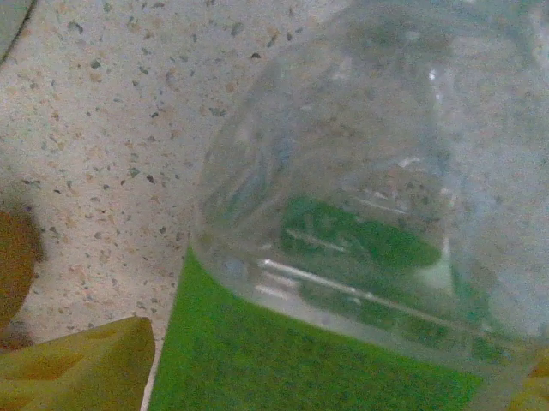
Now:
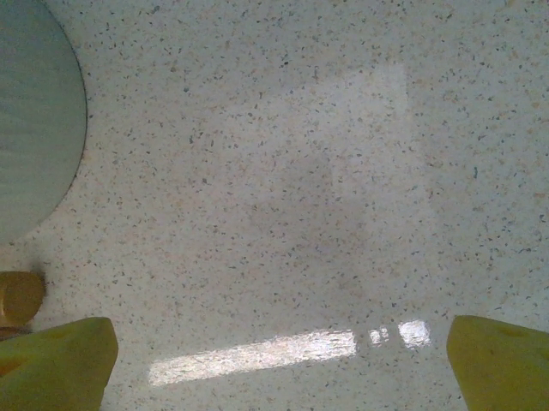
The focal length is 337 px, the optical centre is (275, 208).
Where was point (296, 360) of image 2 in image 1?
out of view
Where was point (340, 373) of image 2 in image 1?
out of view
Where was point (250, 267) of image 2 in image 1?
out of view
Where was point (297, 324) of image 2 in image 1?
out of view
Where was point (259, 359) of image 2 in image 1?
out of view
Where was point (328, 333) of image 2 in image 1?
out of view
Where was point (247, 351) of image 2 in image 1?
out of view
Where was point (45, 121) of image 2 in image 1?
out of view
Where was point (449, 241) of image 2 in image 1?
out of view
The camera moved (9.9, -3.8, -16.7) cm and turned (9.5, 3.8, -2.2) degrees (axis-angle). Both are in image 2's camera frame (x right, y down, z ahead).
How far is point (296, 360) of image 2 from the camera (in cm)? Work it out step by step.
Match in image 1: out of view, so can't triangulate
Estimated depth ≈ 25.7 cm
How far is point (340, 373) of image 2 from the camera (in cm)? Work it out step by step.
Match in image 1: out of view, so can't triangulate
Estimated depth ≈ 25.4 cm
